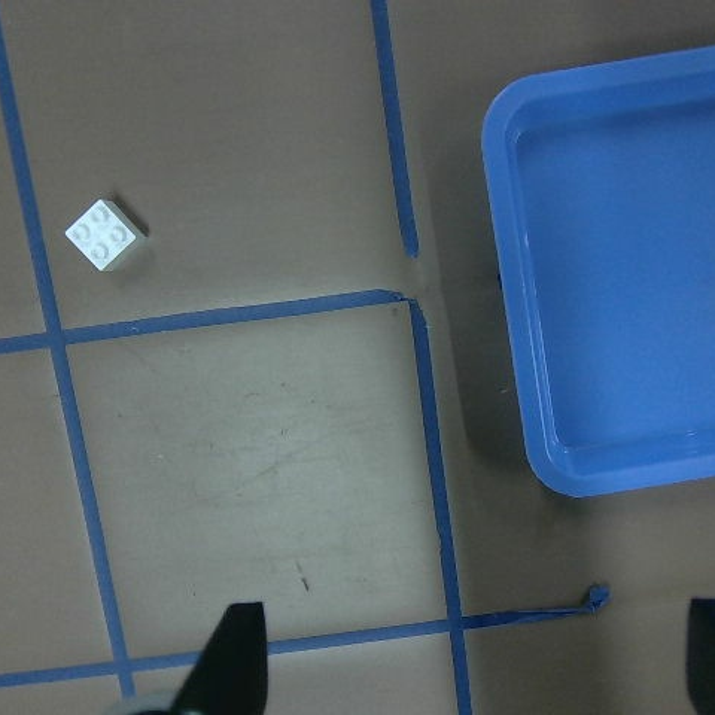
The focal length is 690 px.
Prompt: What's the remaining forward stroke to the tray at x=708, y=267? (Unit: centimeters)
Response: 31.0

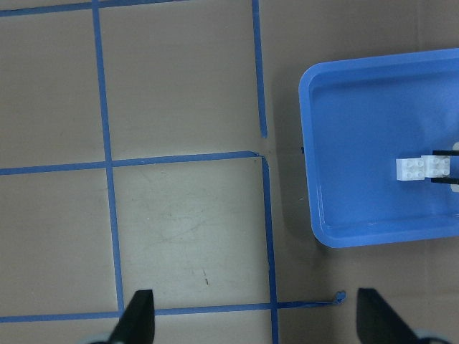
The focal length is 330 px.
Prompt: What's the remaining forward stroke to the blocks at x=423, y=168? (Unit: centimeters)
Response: 32.4

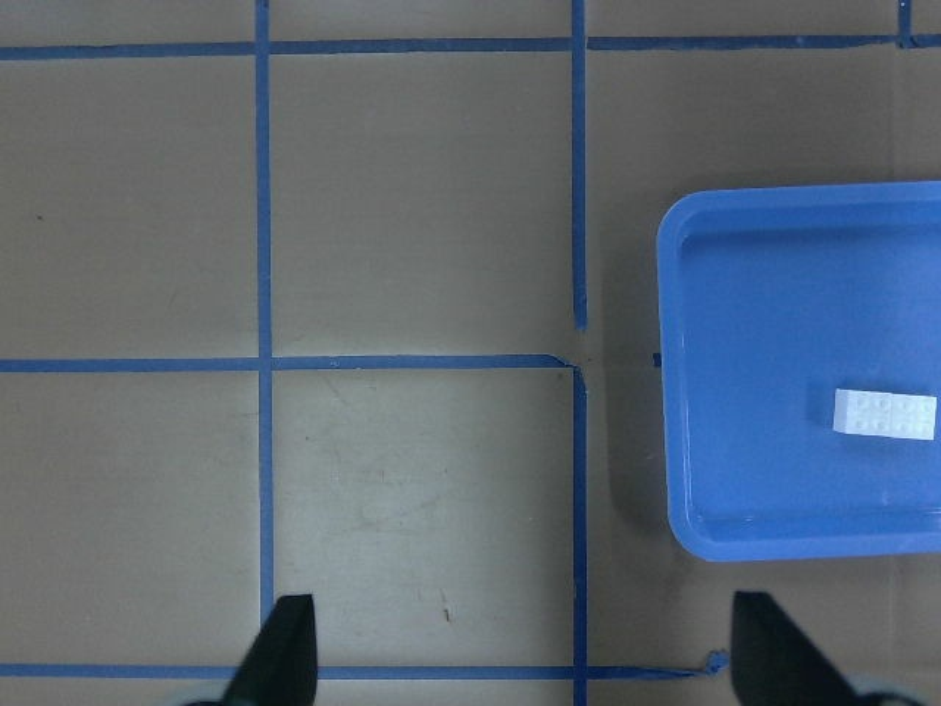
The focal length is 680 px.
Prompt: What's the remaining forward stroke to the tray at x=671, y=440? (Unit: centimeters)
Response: 32.4

